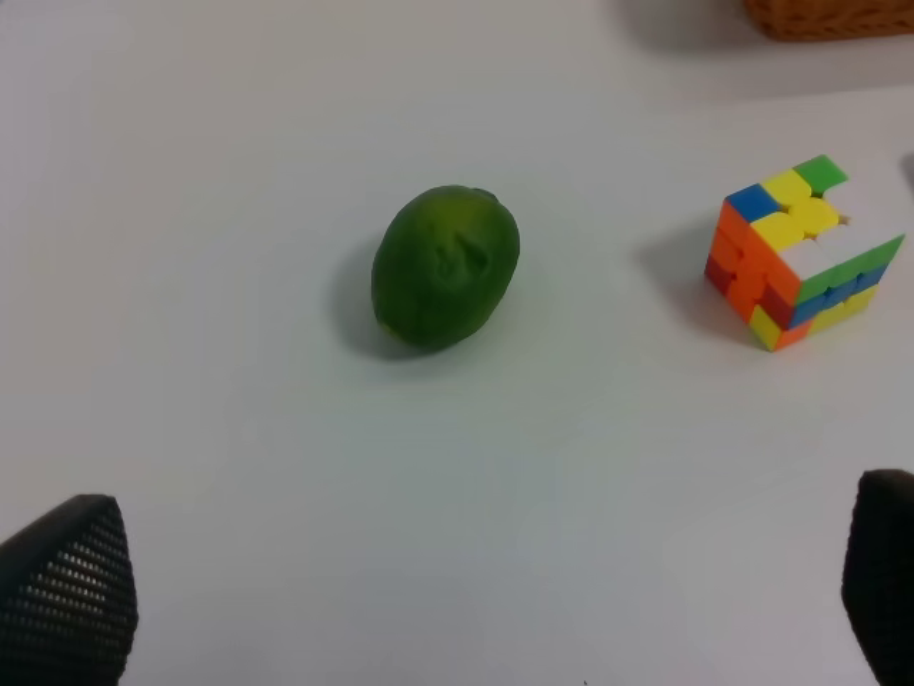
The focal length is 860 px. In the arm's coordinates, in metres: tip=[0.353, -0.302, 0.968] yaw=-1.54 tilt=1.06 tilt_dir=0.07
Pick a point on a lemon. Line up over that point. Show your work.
Lemon: at (444, 266)
Spot straight below the gripper: below the image
Gap right in the image: about -0.015 m
Gap up in the image: about 0.167 m
Image right, in the arm's axes = (cos(yaw), sin(yaw)) = (cos(-1.54), sin(-1.54)) = (0.031, -1.000)
Image up, in the arm's axes = (-sin(yaw), cos(yaw)) = (1.000, 0.031)
Move = gap right * image right + gap up * image up = -0.015 * (0.031, -1.000) + 0.167 * (1.000, 0.031) = (0.167, 0.020) m
Target = tip + move = (0.353, -0.302) + (0.167, 0.020) = (0.520, -0.282) m
Length of the move = sqrt(0.167^2 + 0.020^2) = 0.168 m
Lined up before the move (within 0.02 m)? 0.168 >= 0.02, so no
